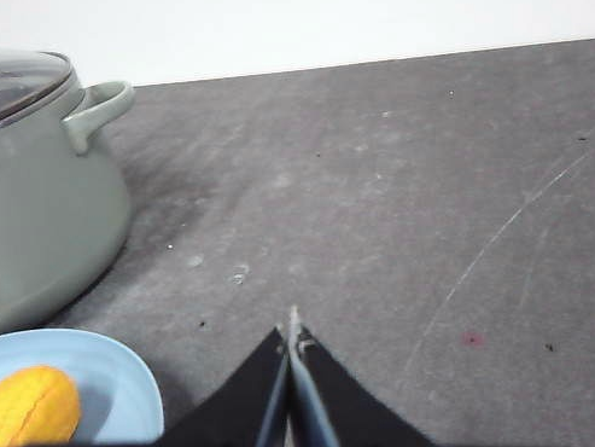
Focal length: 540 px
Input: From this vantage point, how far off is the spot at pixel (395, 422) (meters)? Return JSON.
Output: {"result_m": 0.086}
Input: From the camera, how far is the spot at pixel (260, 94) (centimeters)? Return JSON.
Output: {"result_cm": 70.5}
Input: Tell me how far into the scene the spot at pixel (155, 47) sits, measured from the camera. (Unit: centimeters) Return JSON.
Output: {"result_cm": 80.4}
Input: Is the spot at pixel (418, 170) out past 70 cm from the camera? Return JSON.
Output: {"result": false}
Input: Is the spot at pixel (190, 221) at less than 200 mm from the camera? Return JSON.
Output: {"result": false}
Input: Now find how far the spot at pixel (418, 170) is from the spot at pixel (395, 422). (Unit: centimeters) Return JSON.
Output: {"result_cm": 38.8}
